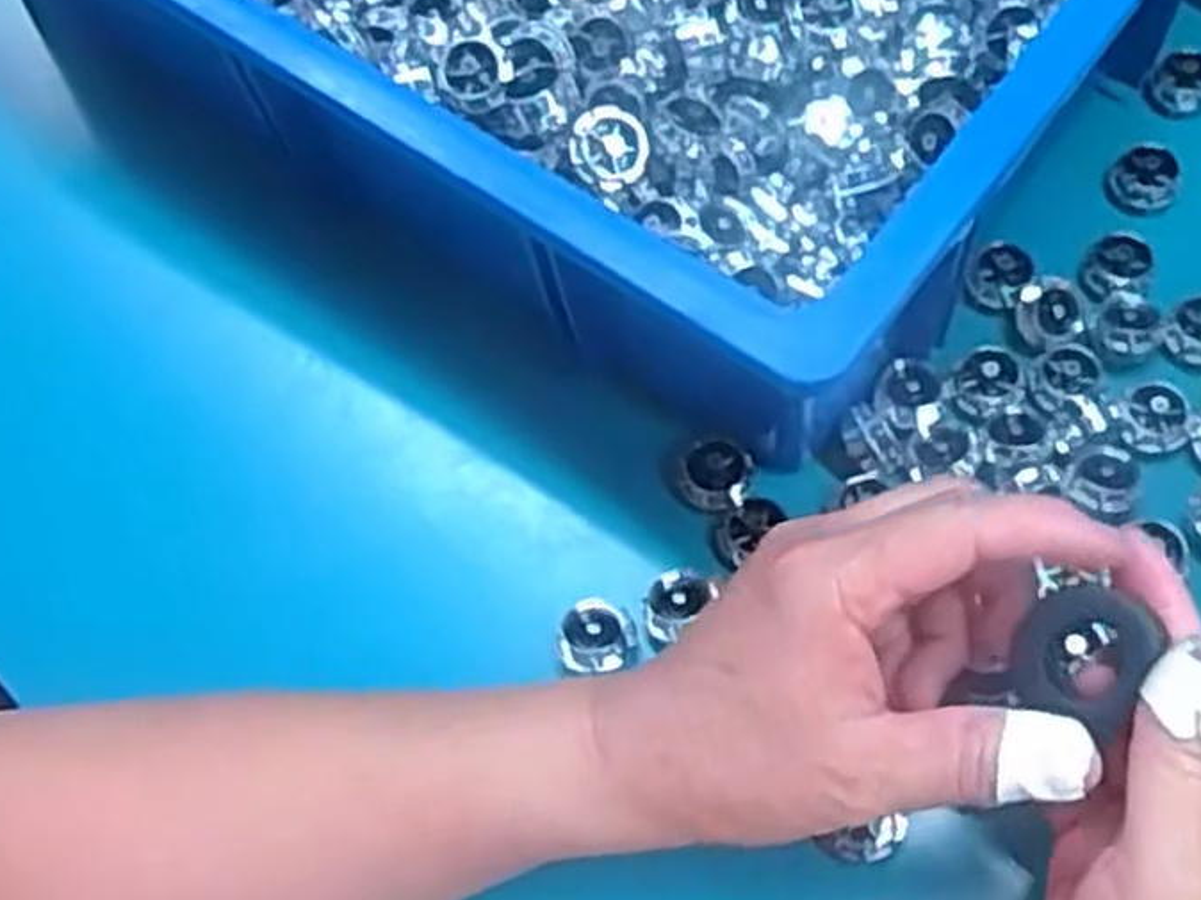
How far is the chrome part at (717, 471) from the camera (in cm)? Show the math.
Edge pixels: (671, 476), (752, 475)
Real span ≈ 2.7 cm
Span in the image = sqrt((752 - 671)^2 + (476 - 475)^2) = 81 px
Focal length ≈ 1370 px
Depth = focal length * real span / span in the image = 1370 * 2.7 / 81 = 45.7 cm
